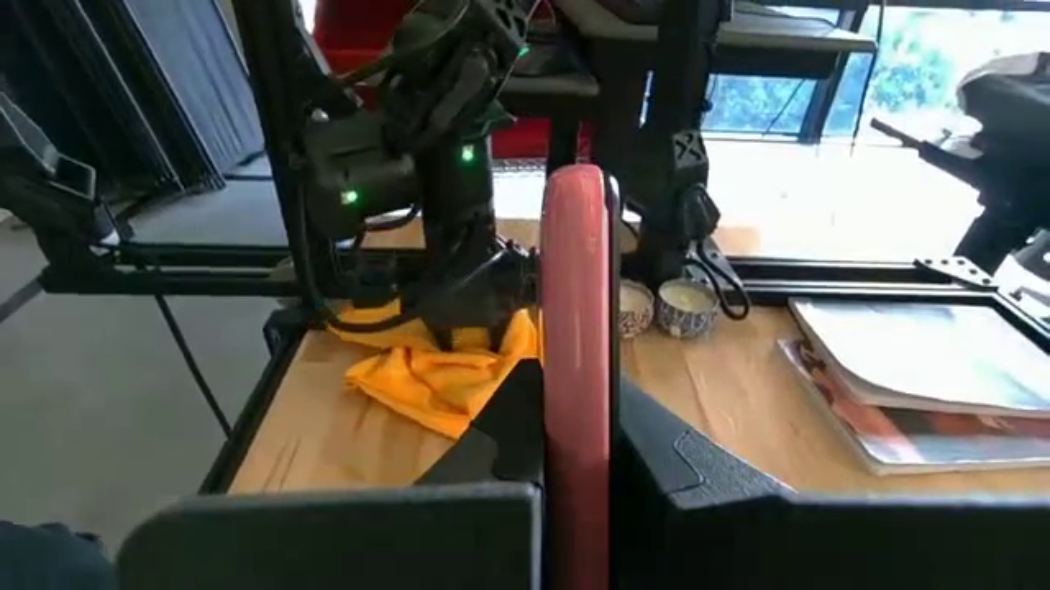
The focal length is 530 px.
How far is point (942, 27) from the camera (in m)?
2.54
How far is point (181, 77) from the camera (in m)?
2.20
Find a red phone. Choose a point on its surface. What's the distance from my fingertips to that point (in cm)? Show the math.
Where the fingertips would meet: at (577, 384), depth ≈ 10.9 cm
Red phone: at (576, 312), depth ≈ 7.5 cm
Forward = object depth - fingertip depth = 7.5 - 10.9 = -3.4 cm
Right of the fingertips ≈ -0.3 cm
Down from the fingertips ≈ -1.6 cm
Distance = sqrt(forward^2 + right^2 + down^2) = sqrt((-3.4)^2 + (-0.3)^2 + (-1.6)^2) = 3.8 cm
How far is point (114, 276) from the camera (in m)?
0.55
